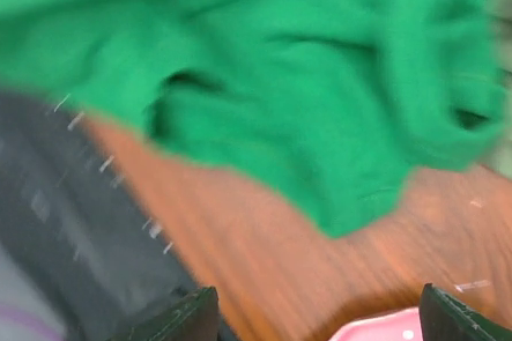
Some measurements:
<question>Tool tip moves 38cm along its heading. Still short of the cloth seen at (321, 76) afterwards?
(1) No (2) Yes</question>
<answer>1</answer>
